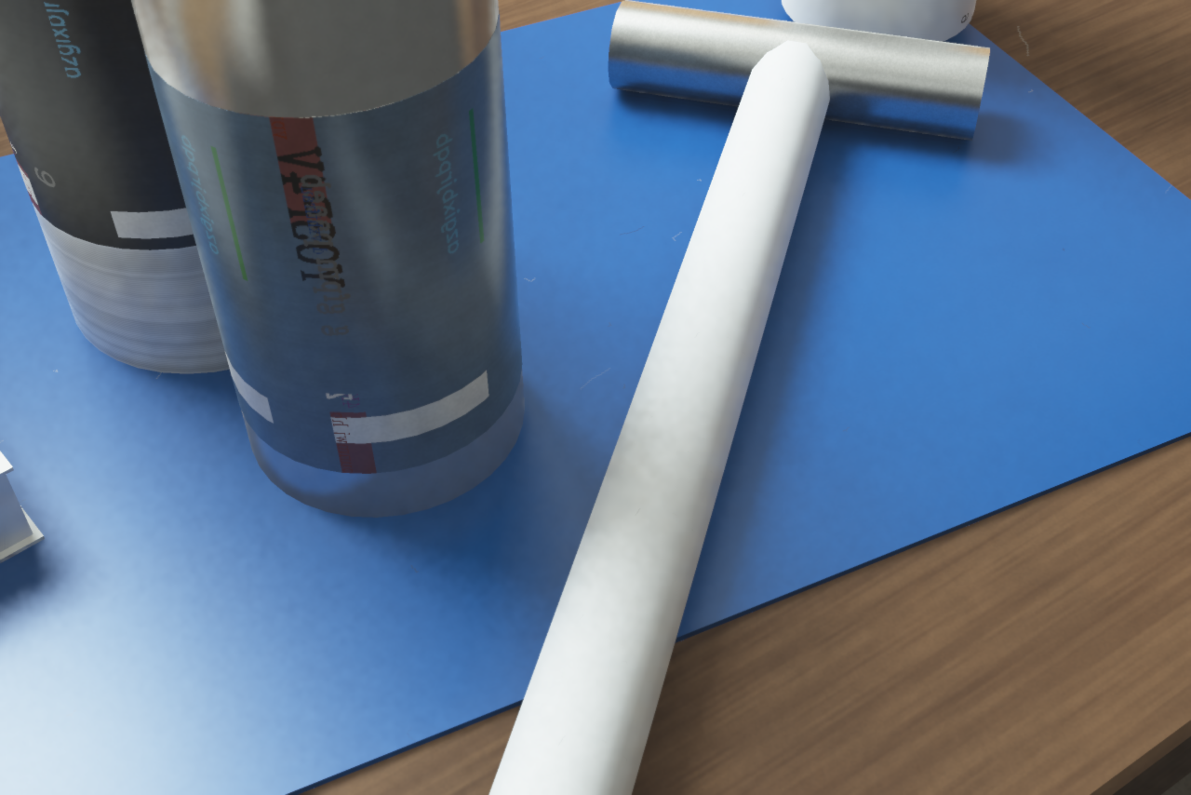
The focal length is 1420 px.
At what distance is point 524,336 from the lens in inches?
14.36

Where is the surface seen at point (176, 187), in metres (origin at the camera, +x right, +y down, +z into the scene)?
(-0.094, -0.047, 0.317)

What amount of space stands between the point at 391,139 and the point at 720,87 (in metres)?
0.191

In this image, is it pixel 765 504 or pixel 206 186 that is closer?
pixel 206 186

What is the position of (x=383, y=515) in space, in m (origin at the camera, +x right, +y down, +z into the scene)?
(-0.048, 0.027, 0.322)

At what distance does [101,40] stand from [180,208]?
0.145 feet

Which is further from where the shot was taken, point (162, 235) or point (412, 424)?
point (162, 235)

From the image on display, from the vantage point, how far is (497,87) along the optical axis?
0.273 m

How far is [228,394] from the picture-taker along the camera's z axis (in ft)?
1.152

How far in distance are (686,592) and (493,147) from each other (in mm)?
97

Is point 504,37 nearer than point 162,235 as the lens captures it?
No

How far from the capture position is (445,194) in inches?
10.60

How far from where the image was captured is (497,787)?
252 mm

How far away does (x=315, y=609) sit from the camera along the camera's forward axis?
1.000 feet

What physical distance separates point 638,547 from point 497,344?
0.188 ft

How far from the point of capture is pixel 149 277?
13.16 inches

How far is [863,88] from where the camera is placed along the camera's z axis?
1.351 ft
